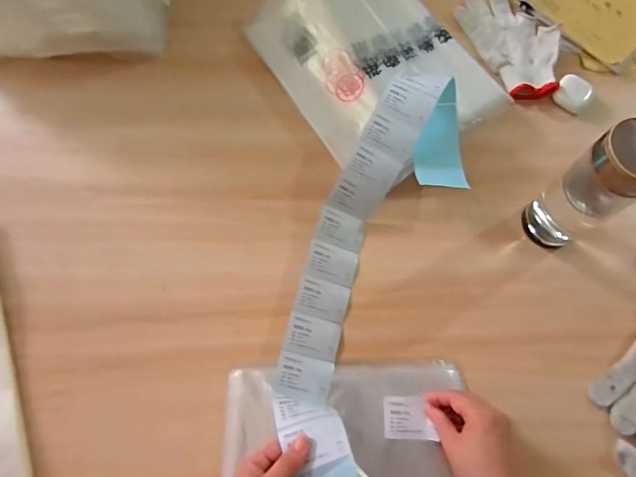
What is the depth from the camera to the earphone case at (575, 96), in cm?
61.5
